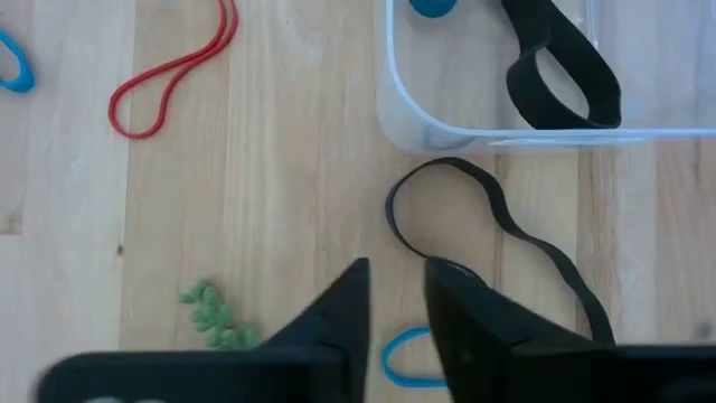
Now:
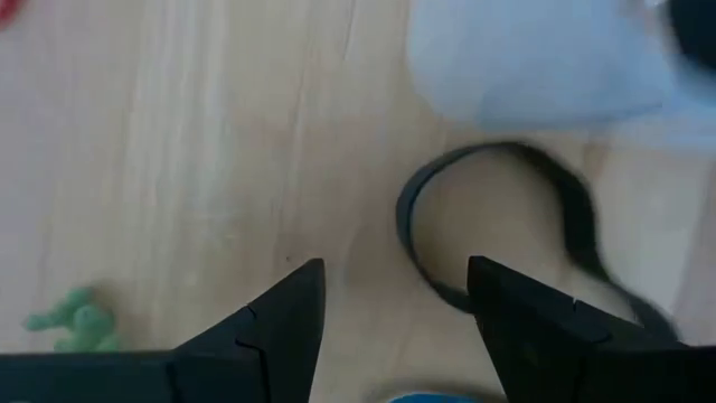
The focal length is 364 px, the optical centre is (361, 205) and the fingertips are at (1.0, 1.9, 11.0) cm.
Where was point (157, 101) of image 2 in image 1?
[239, 160]
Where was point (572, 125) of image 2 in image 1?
[485, 144]
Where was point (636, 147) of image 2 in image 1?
[526, 153]
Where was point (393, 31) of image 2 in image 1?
[368, 104]
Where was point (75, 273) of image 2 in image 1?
[198, 272]
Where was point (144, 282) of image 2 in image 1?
[238, 275]
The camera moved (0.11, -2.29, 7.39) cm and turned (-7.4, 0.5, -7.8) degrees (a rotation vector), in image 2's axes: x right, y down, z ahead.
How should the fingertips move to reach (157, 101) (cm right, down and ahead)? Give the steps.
In image 1: (239, 160)
Lens distortion: small
Corrected for the turn = (239, 160) rotated by (7.4, -0.5, 7.8) degrees = (243, 94)
Disparity in x = 243 - 157 = 86 px
Pixels from centre = 243 - 361 = -118 px
Depth = (focal length × move right - pixels from centre × move ahead) / disparity = (364 × 0.11 - (-118) × 7.39) / 86 = (40.04 - (-872.02)) / 86 = 912.06 / 86 = 10.6 cm
Right of the camera = (x - centre x) × depth / focal length = (157 - 361) × 10.6 / 364 = -5.9 cm
Down from the camera = (y - centre y) × depth / focal length = (101 - 205) × 10.6 / 364 = -3.0 cm
From the fingertips = (right, down, depth) - fingertips = (-5.9, -3.0, 10.6) - (1.0, 1.9, 11.0) = (-6.9, -4.9, -0.4) cm
Between the fingers? no
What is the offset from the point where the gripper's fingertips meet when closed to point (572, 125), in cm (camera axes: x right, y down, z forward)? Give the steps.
In image 1: (485, 144)
Lens distortion: small
Corrected for the turn = (485, 144) rotated by (7.4, -0.5, 7.8) degrees = (495, 113)
Disparity in x = 495 - 572 = -77 px
Pixels from centre = 495 - 361 = 134 px
Depth = (focal length × move right - pixels from centre × move ahead) / disparity = (364 × 0.11 - 134 × 7.39) / (-77) = (40.04 - 990.26) / (-77) = -950.22 / (-77) = 12.3 cm
Right of the camera = (x - centre x) × depth / focal length = (572 - 361) × 12.3 / 364 = 7.1 cm
Down from the camera = (y - centre y) × depth / focal length = (125 - 205) × 12.3 / 364 = -2.7 cm
From the fingertips = (right, down, depth) - fingertips = (7.1, -2.7, 12.3) - (1.0, 1.9, 11.0) = (6.1, -4.6, 1.3) cm
Between the fingers? no
